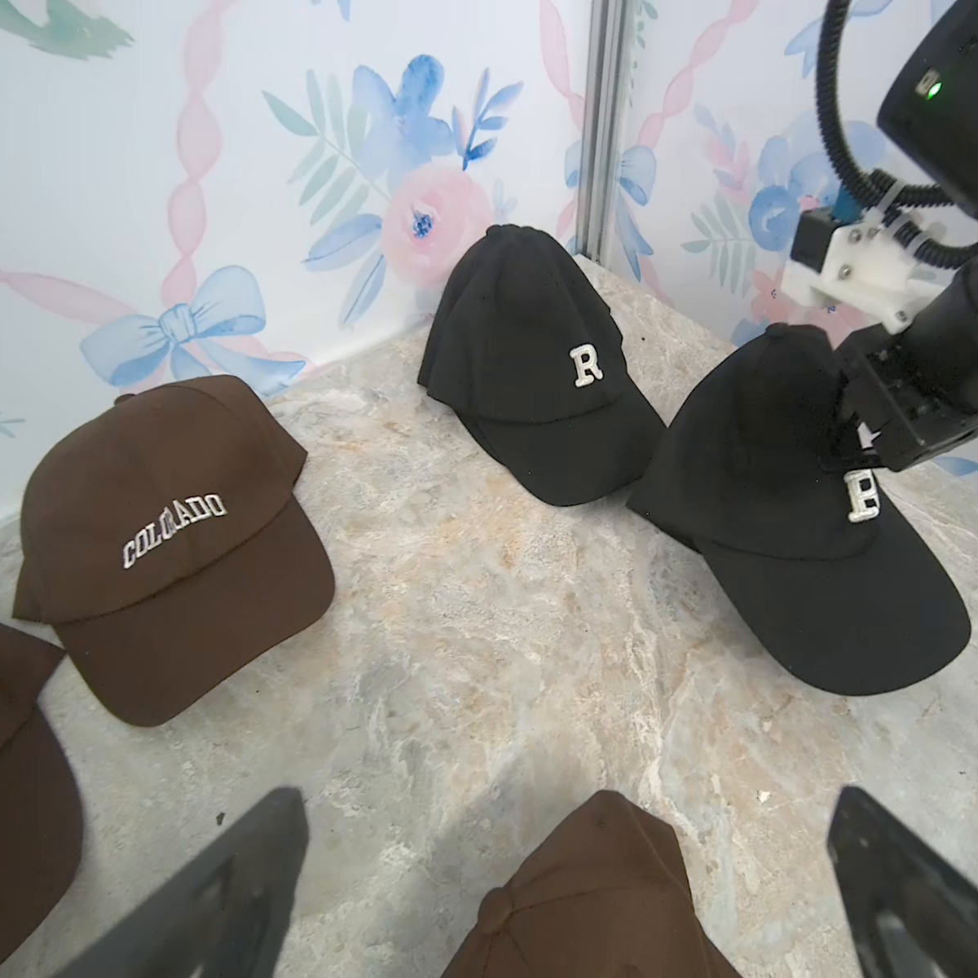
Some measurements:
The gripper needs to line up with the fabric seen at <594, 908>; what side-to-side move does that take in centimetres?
1.0 centimetres right.

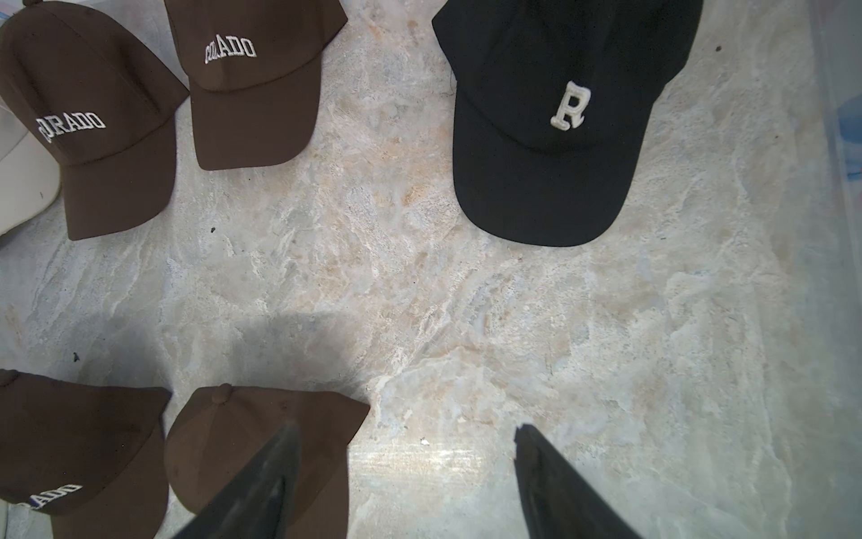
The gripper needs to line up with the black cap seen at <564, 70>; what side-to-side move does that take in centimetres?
11.5 centimetres right.

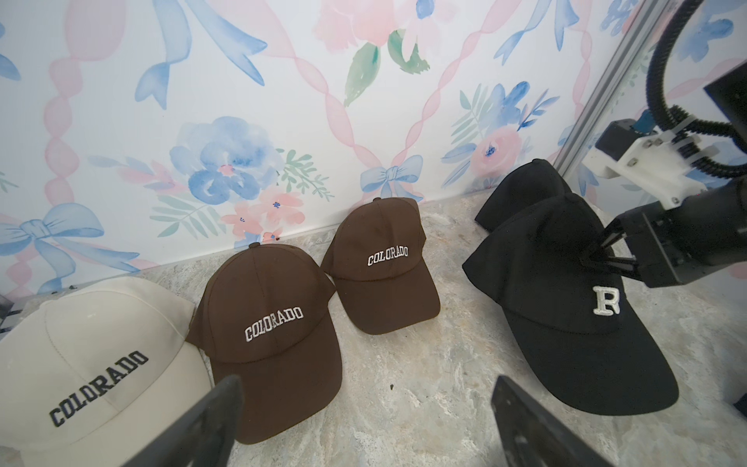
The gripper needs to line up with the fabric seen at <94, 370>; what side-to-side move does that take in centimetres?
28.5 centimetres left.

